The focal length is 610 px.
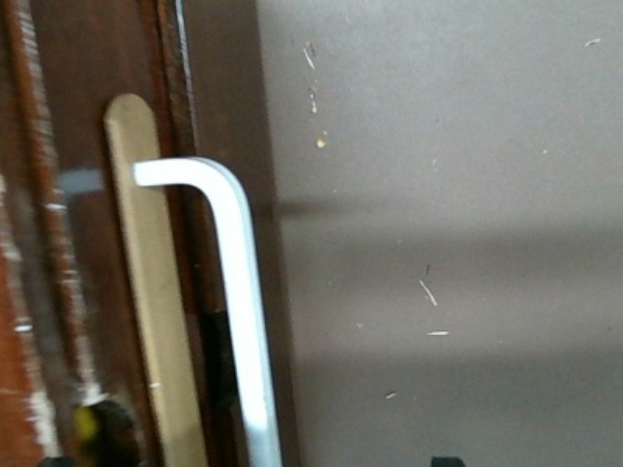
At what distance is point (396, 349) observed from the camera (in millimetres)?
344

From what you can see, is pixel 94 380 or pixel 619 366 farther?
pixel 619 366

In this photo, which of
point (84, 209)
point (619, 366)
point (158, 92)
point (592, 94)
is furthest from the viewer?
point (619, 366)

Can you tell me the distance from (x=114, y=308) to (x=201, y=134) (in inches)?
3.25

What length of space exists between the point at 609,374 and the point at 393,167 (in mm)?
161

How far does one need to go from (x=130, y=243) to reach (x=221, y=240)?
27 mm

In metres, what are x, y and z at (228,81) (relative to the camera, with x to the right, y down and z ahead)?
(-0.037, -0.066, 0.265)

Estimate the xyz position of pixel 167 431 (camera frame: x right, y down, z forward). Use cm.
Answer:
(-4.7, 6.5, 19.4)

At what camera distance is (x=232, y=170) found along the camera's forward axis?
10.30 inches

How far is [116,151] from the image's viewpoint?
0.568 ft

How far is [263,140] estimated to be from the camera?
31.6 centimetres

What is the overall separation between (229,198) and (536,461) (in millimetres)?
264

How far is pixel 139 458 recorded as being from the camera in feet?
0.59

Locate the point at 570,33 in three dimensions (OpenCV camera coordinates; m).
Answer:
(0.125, -0.096, 0.296)

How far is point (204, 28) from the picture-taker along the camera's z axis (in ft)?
0.78

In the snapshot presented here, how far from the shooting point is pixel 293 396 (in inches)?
14.20

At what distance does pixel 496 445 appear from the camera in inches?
13.61

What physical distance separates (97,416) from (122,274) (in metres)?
0.04

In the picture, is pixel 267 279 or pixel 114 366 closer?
pixel 114 366

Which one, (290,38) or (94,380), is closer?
(94,380)

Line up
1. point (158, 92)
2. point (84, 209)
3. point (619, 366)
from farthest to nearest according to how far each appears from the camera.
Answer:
point (619, 366) → point (158, 92) → point (84, 209)

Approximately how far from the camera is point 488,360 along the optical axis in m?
0.34

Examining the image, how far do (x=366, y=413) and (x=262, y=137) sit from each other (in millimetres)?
171
